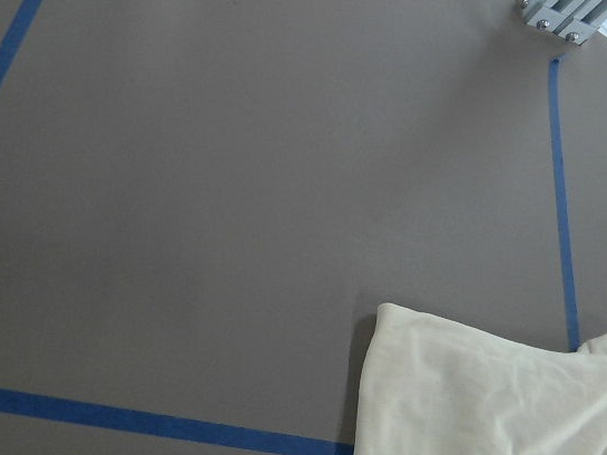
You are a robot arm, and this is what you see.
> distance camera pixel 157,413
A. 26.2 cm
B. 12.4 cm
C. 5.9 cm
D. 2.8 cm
A
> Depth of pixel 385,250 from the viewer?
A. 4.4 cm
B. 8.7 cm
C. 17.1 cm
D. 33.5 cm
D
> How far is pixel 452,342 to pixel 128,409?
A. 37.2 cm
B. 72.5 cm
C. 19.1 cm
C
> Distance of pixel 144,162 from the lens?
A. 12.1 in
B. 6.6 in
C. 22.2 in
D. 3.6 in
A
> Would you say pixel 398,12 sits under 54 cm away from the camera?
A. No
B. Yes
B
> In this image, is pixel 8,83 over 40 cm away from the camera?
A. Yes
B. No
B
